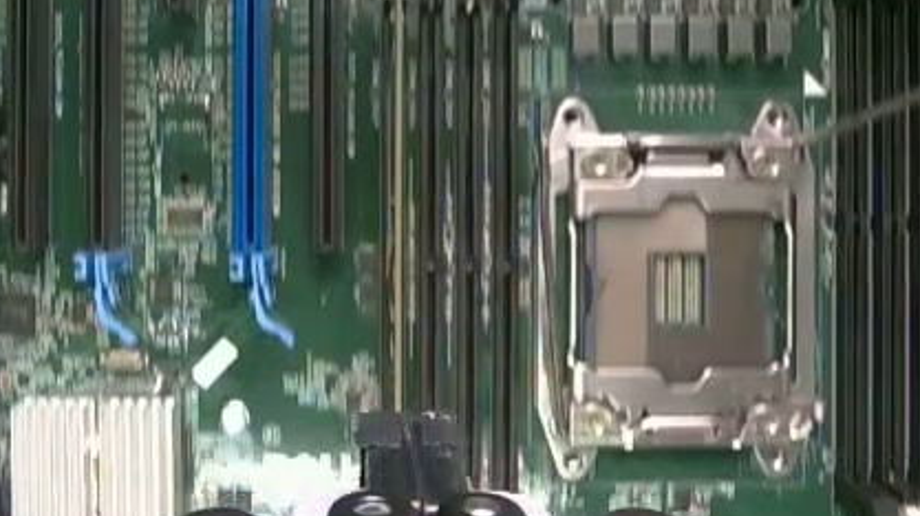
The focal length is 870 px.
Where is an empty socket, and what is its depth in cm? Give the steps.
Location: (680, 285)
Endpoints: (681, 135), (688, 446)
Size in pixels = √((688 − 681)² + (446 − 135)²) = 311 px
True size ≈ 8.4 cm
Distance = focal length × true size ÷ size in pixels = 870 × 8.4 ÷ 311 = 23.5 cm
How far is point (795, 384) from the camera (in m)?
0.235
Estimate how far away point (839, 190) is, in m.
0.237
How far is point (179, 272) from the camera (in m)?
0.240
